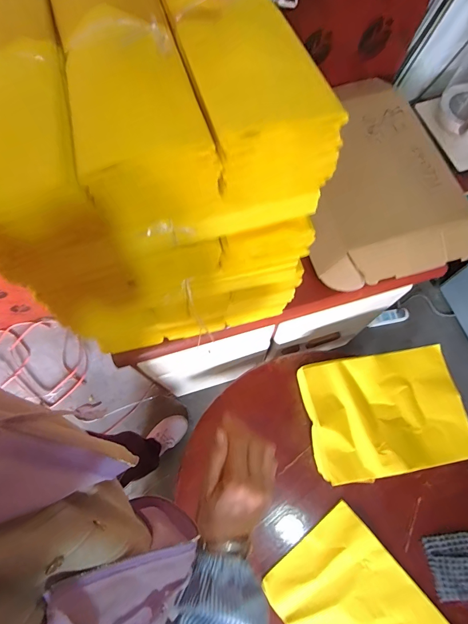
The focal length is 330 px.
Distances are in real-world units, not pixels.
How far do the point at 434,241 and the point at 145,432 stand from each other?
3.772 feet

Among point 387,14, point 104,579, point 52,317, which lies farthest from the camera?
point 52,317

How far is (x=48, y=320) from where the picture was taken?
1444 millimetres

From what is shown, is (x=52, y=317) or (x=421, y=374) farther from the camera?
(x=52, y=317)

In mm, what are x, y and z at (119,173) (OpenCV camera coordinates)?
(-100, -119, 296)

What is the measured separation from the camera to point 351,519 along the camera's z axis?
73.4 centimetres

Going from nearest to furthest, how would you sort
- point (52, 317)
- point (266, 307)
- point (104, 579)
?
point (104, 579) → point (266, 307) → point (52, 317)

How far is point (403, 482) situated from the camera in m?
0.762

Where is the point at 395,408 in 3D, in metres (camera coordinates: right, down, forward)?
(0.384, 0.234, 0.774)

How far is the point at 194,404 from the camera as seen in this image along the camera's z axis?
4.491 ft

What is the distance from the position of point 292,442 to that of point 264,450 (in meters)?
0.483

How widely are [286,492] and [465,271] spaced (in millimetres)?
1166

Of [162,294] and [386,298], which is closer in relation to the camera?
[162,294]

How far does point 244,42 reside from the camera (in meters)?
0.336

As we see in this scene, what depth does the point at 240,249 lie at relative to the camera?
0.428 metres

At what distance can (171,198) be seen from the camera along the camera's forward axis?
1.088 ft

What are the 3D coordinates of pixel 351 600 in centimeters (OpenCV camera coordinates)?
(25.9, 64.3, 68.0)

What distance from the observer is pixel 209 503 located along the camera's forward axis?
1.101 ft

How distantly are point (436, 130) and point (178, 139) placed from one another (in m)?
0.937

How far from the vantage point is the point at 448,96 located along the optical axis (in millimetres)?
935

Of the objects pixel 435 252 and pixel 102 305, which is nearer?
pixel 102 305

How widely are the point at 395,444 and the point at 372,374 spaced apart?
0.165 meters

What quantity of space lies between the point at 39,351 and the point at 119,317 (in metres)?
1.099
